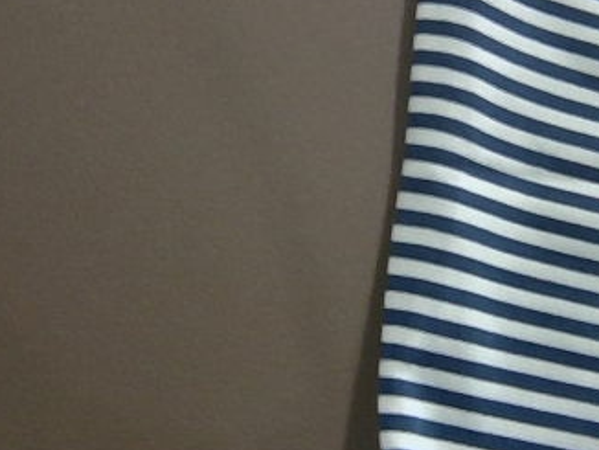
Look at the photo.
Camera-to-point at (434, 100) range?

17.1 cm.

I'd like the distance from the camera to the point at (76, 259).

16.4 cm.

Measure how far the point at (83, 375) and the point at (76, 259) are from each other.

2.1 cm.

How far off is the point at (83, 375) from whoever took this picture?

16.3 cm.

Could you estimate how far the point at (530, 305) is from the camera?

17.2 cm.

